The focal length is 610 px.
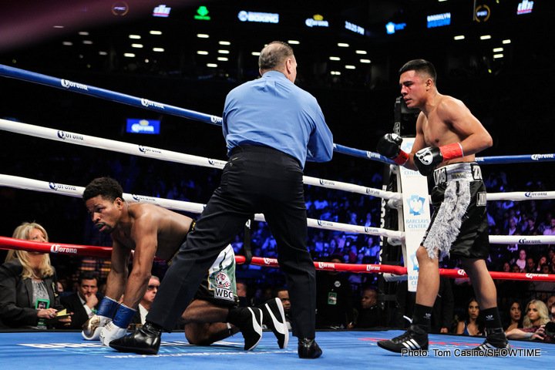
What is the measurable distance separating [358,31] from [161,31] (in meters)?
5.95

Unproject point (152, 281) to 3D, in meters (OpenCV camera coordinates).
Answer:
(-0.77, 0.60, 3.76)

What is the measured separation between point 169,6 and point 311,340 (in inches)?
621

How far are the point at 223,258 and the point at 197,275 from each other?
20.1 inches

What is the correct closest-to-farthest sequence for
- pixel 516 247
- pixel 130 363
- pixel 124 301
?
pixel 130 363, pixel 124 301, pixel 516 247

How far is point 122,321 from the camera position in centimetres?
205

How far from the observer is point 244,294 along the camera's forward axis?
18.6ft

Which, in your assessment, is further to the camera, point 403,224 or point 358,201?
point 358,201

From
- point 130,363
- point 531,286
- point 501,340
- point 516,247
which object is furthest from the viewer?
point 516,247

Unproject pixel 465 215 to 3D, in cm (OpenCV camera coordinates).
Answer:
(77, 12, 250)

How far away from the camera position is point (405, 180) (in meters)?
3.49

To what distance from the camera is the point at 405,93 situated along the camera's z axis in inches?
105

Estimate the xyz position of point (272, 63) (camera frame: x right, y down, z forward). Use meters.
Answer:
(-0.02, -0.43, 2.15)

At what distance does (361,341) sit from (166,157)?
1.22 m

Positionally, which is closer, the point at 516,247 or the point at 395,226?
the point at 395,226

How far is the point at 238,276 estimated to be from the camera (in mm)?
12148

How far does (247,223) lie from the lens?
2.65 metres

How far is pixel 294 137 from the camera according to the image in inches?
80.3

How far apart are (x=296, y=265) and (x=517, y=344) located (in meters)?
1.62

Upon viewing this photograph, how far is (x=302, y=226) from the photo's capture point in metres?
2.04

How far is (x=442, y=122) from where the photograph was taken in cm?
259

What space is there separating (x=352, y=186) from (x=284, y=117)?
4.35ft

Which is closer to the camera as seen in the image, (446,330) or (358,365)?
(358,365)
